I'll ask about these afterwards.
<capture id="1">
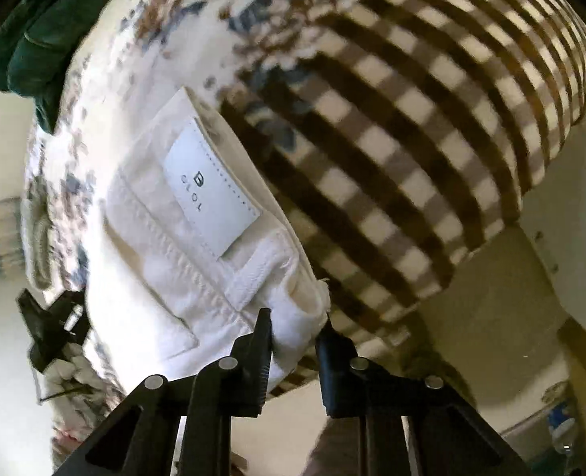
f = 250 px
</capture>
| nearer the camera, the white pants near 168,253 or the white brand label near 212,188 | The white brand label. |
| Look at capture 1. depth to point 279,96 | 11.8 cm. |
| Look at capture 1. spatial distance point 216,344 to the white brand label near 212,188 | 11.3 cm. |
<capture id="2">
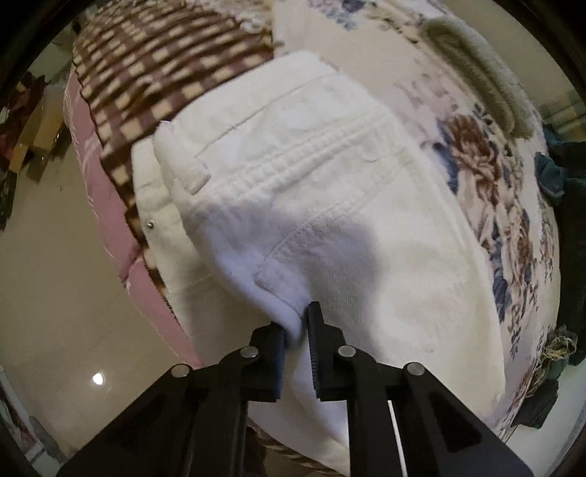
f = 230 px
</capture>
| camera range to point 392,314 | 14.1 cm. |
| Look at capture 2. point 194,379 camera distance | 6.4 cm. |
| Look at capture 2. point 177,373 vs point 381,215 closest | Point 177,373. |
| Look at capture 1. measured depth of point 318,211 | 12.0 cm. |
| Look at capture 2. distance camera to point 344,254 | 13.4 cm. |
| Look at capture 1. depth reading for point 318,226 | 12.2 cm. |
